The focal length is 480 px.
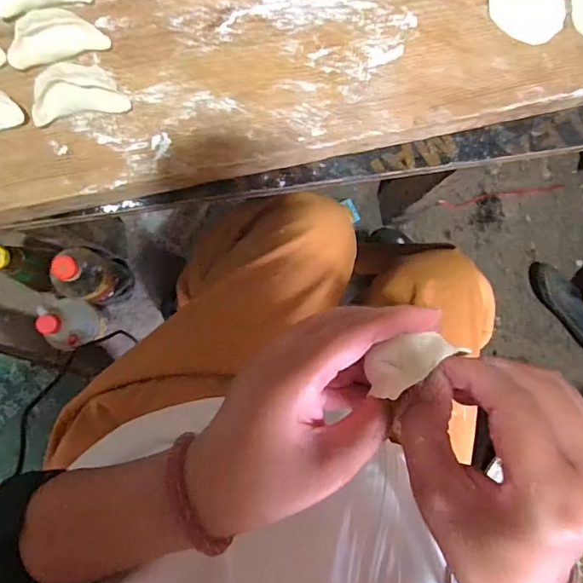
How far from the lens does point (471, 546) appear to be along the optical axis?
0.204 metres

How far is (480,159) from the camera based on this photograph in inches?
16.92

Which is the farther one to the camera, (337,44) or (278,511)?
(337,44)

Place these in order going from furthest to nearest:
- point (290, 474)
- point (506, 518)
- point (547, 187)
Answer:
point (547, 187)
point (290, 474)
point (506, 518)

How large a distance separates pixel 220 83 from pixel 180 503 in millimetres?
303

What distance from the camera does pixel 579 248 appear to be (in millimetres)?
1069

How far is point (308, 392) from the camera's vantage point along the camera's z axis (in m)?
0.216

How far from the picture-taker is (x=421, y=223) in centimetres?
100.8

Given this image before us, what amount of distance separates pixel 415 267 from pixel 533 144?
0.518 feet

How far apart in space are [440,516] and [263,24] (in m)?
0.369

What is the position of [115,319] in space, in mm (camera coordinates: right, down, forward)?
(-333, 53, 924)

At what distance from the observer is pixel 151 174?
1.195ft

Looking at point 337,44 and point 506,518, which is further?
point 337,44

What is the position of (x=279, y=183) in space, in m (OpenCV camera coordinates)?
(-0.009, -0.092, 0.411)

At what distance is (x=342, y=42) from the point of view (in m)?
0.390

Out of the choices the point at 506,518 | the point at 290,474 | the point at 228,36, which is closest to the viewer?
the point at 506,518

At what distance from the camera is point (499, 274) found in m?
1.018

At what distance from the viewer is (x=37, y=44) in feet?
1.133

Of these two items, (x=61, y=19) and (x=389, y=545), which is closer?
(x=389, y=545)

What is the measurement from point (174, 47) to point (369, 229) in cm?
68.0

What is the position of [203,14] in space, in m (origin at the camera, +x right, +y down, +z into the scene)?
(-0.069, -0.218, 0.380)

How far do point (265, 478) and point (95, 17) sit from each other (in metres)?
0.360

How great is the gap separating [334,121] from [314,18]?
0.087m
